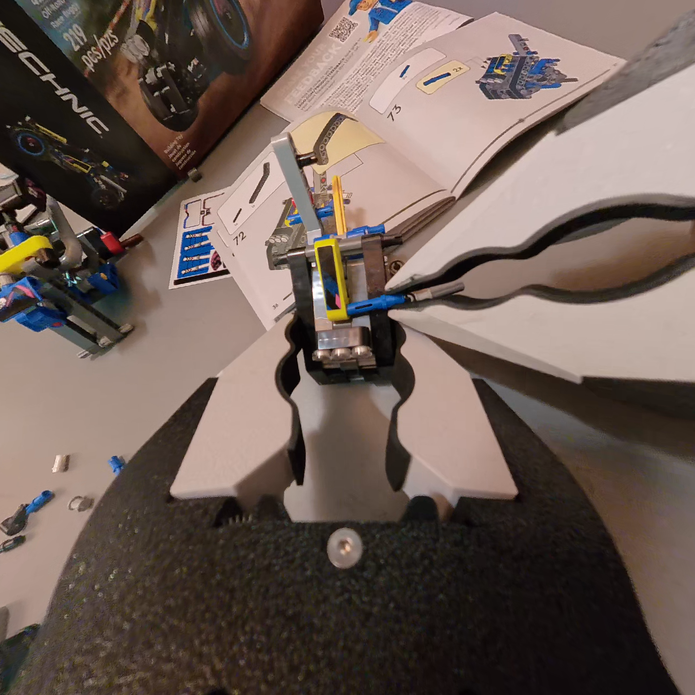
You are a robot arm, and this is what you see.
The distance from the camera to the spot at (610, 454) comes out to 119 mm.
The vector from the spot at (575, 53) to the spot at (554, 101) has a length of 52 mm.
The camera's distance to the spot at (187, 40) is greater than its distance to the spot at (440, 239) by 98 mm.
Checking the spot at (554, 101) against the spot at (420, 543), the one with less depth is the spot at (420, 543).
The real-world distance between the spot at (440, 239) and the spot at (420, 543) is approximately 82 mm.
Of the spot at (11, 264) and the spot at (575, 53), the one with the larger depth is the spot at (575, 53).
